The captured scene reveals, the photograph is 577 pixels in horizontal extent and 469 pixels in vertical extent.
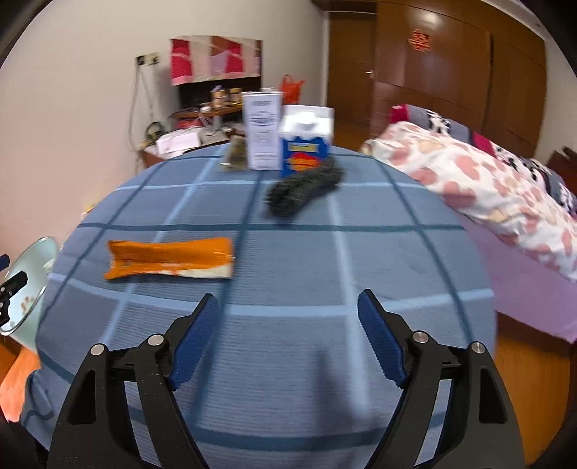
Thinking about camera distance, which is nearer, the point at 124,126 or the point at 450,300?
the point at 450,300

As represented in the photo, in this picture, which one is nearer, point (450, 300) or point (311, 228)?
point (450, 300)

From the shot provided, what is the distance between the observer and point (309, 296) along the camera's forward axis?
0.183 metres

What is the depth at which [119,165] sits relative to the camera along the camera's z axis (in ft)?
3.686

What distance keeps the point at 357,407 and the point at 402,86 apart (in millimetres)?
3406

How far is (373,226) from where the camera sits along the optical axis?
0.818 ft

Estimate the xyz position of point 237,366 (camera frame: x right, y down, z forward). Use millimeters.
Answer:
(-34, 91, 137)

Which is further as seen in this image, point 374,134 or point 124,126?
point 374,134

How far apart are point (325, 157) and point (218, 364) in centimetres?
29.1

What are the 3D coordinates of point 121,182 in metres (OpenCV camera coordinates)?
(-1.105, -0.372, 1.179)

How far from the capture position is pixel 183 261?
20.2 centimetres

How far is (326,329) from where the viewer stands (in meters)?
0.159

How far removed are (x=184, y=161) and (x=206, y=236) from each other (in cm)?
24.6

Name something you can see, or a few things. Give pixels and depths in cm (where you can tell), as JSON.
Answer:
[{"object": "blue checked tablecloth", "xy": [289, 253], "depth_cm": 22.4}, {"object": "white carton", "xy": [262, 130], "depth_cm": 32.2}, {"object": "blue box", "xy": [305, 148], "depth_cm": 31.1}, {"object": "orange wrapper", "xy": [170, 262], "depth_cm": 20.1}, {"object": "floral cover", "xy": [487, 188]}]

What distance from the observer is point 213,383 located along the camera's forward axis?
125 millimetres

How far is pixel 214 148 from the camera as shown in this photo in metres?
0.444

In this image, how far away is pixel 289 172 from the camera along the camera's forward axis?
33.9 cm

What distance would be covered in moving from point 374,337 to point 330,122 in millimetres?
300
